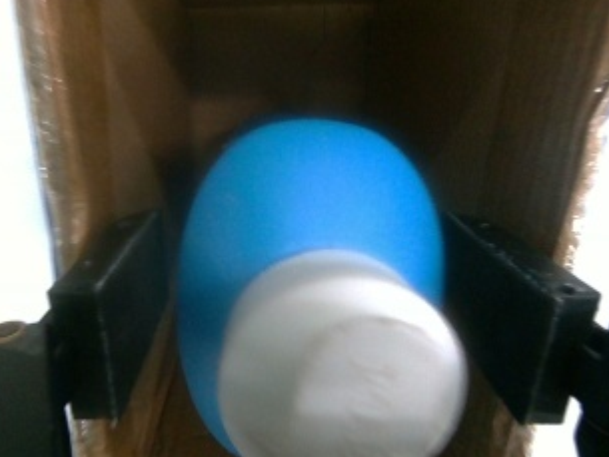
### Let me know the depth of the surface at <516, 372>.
7.7 centimeters.

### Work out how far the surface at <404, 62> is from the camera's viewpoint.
17.9 centimeters.

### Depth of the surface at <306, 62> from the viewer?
Maybe 22.8 centimeters.

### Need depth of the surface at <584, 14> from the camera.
Approximately 8.3 centimeters.

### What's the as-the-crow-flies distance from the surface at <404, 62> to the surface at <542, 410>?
~14.2 centimeters

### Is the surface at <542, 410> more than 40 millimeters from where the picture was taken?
Yes.

